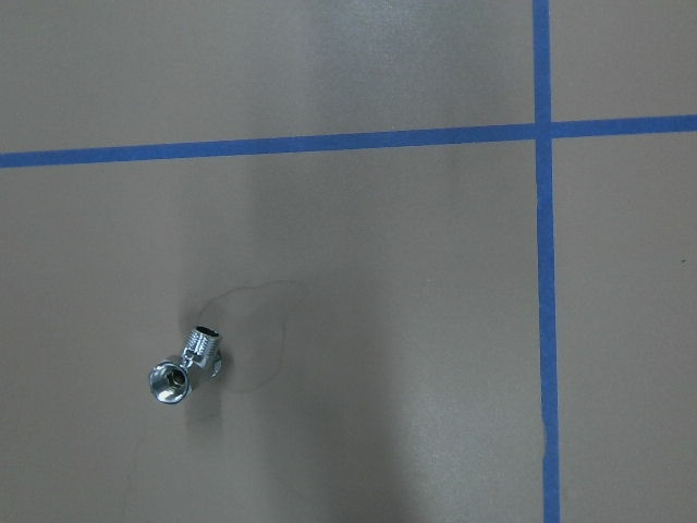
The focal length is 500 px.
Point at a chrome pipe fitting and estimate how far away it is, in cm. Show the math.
Location: (185, 371)
Endpoints: (156, 398), (220, 336)
Size in the image = sqrt((220 - 156)^2 + (398 - 336)^2) = 89 px
Real size ≈ 5.0 cm
Distance from the camera = focal length * real size / size in the image = 500 * 5.0 / 89 = 28.1 cm
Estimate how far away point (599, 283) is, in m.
0.316
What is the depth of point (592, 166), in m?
0.315
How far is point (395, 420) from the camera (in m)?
0.331
